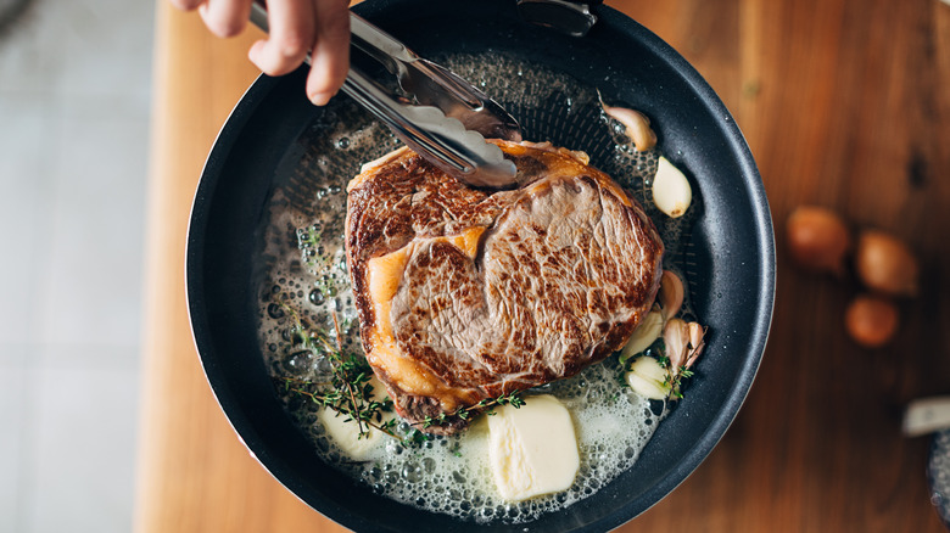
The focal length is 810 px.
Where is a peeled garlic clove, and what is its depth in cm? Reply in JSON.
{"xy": [671, 189], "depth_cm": 42.7}
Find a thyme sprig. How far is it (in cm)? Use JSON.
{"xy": [361, 388], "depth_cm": 40.9}
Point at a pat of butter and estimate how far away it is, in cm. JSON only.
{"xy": [532, 448], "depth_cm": 41.4}
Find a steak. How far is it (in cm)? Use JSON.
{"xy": [492, 275], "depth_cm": 39.0}
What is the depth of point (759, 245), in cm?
40.9
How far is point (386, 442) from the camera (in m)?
0.42
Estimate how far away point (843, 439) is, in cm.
44.3
